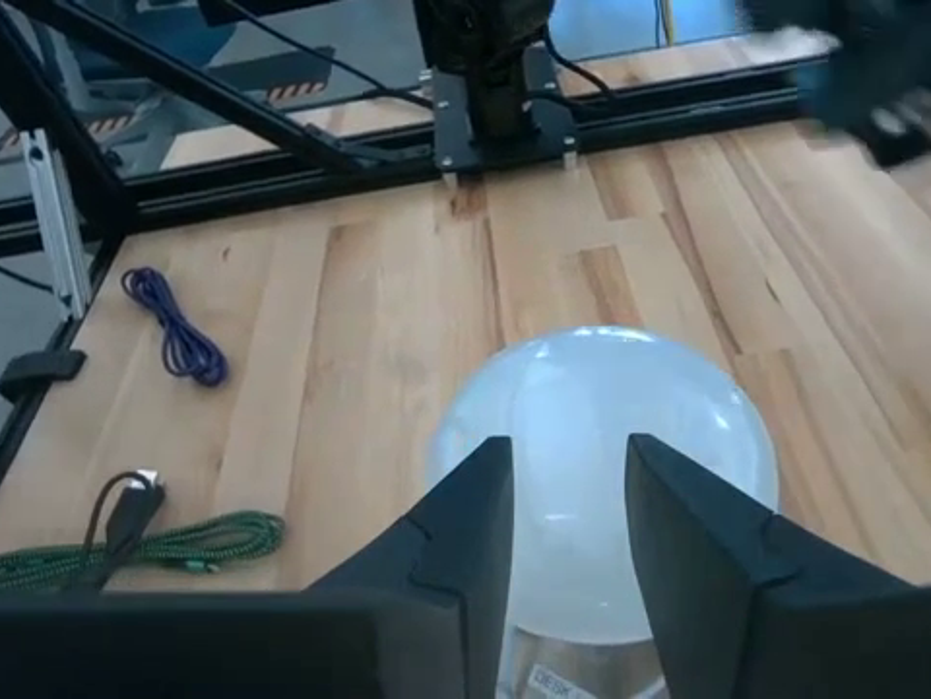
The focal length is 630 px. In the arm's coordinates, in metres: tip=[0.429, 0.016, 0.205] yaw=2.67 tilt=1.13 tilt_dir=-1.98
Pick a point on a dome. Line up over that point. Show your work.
Dome: pixel (606, 466)
Going straight down, the gripper lands at: (586, 573)
Offset right in the image ≈ 0.007 m
Offset up in the image ≈ 0.027 m
Image right, in the arm's axes = (cos(yaw), sin(yaw)) = (cos(2.67), sin(2.67)) = (-0.891, 0.454)
Image up, in the arm's axes = (-sin(yaw), cos(yaw)) = (-0.454, -0.891)
Move = offset right × image right + offset up × image up = 0.007 × (-0.891, 0.454) + 0.027 × (-0.454, -0.891) = (-0.018, -0.021) m
Goal = tip + move = (0.429, 0.016) + (-0.018, -0.021) = (0.411, -0.005) m
Length of the move = √((-0.018)² + (-0.021)²) = 0.028 m
Lined up before moving (within 0.02 m)? 0.028 ≥ 0.02, so no
